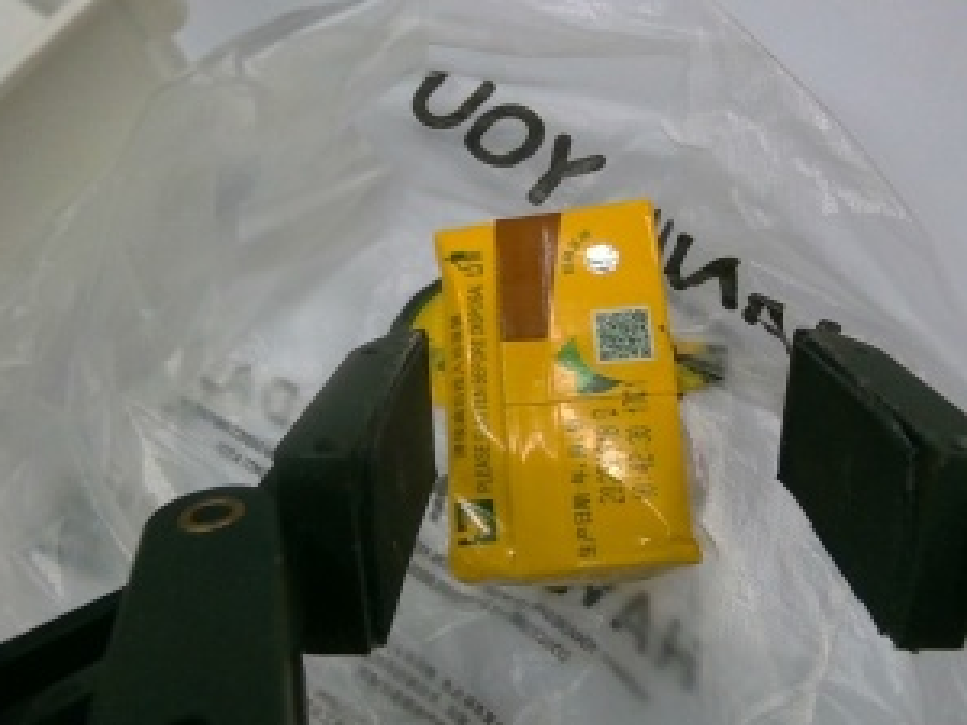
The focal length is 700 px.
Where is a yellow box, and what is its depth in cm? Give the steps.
Location: (568, 488)
Opposite edges: (530, 217), (577, 582)
Size in pixels = √((577 − 530)² + (582 − 217)²) = 368 px
True size ≈ 6.3 cm
Distance = focal length × true size ÷ size in pixels = 700 × 6.3 ÷ 368 = 12.0 cm
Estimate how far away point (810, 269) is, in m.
0.201
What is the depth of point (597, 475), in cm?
11.1
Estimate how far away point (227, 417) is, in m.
0.231
